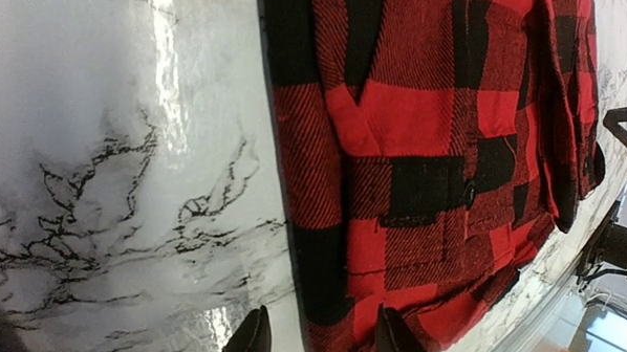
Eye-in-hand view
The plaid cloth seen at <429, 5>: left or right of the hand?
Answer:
Right
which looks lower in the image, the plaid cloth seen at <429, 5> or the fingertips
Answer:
The fingertips
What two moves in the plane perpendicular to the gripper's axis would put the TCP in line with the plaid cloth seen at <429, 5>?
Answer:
3.1 cm to the right, then 8.3 cm up
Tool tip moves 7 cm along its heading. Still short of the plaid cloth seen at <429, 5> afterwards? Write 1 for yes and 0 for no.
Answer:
0
